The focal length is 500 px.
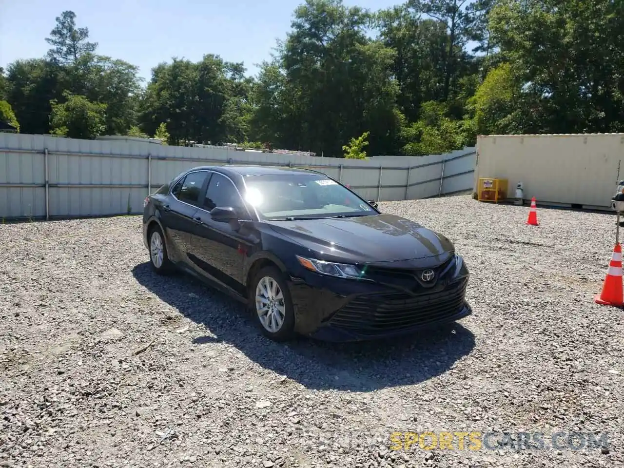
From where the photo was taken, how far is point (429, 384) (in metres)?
3.71

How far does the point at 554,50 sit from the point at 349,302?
1108 inches

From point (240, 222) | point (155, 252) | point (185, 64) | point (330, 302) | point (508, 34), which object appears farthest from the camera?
point (185, 64)

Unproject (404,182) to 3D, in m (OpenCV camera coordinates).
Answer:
(3.76, -2.10, 20.19)

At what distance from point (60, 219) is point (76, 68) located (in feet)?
172

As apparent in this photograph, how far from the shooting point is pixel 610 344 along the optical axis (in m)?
4.52

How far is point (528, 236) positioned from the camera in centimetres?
1036

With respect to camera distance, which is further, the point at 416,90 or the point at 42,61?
the point at 42,61

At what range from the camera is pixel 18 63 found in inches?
2505

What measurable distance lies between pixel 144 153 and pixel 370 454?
11.9m

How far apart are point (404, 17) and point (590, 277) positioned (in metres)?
48.8

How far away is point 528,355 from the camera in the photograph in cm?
427

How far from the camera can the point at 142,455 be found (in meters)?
2.82

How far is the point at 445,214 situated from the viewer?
14.2 m

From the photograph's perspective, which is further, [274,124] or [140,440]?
[274,124]

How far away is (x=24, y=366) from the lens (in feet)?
12.8

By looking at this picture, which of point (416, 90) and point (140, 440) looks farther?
point (416, 90)

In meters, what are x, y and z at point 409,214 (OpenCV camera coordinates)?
(2.76, -0.56, 14.09)

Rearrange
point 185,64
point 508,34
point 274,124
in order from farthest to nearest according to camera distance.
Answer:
1. point 185,64
2. point 274,124
3. point 508,34

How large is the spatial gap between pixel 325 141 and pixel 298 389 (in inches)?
1608

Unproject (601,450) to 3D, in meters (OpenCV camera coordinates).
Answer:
(1.70, 1.28, 2.94)

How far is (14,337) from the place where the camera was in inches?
176

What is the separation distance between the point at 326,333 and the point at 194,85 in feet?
179
